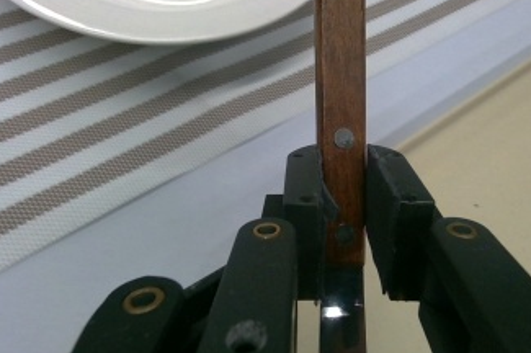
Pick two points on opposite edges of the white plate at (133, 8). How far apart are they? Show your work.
Physical span ≈ 12.8 cm
Edges: (25, 9), (294, 9)
Apparent span = 294 − 25 = 269 px
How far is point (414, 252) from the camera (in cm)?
7.7
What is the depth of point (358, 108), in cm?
9.5
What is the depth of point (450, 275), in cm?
6.3
